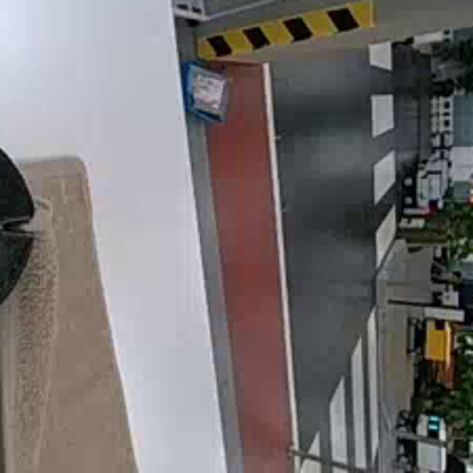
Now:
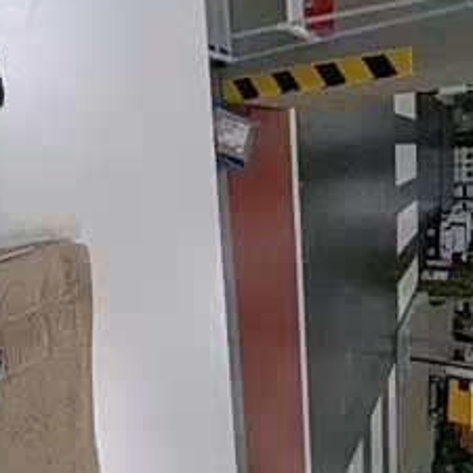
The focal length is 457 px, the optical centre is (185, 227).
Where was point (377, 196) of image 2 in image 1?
[353, 147]
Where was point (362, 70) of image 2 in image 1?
[327, 24]
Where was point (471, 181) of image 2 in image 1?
[449, 130]
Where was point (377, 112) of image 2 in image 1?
[352, 64]
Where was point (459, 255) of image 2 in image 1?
[435, 203]
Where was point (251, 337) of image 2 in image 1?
[234, 283]
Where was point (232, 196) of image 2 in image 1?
[211, 151]
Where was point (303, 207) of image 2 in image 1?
[280, 159]
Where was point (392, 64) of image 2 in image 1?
[353, 16]
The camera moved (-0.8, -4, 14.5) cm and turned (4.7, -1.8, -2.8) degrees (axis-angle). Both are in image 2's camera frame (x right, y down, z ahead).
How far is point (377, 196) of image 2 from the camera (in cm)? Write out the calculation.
In image 1: (353, 147)
Lens distortion: small
Corrected for the turn = (353, 147) rotated by (-4.7, 1.8, 2.8) degrees = (370, 193)
Disparity in x = 370 - 377 = -7 px, too small to triangulate
Depth: about 505.2 cm
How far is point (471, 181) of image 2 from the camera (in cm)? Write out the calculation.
In image 1: (449, 130)
Lens distortion: small
Corrected for the turn = (449, 130) rotated by (-4.7, 1.8, 2.8) degrees = (469, 180)
Disparity in x = 469 - 471 = -2 px, too small to triangulate
Depth: about 1258.8 cm
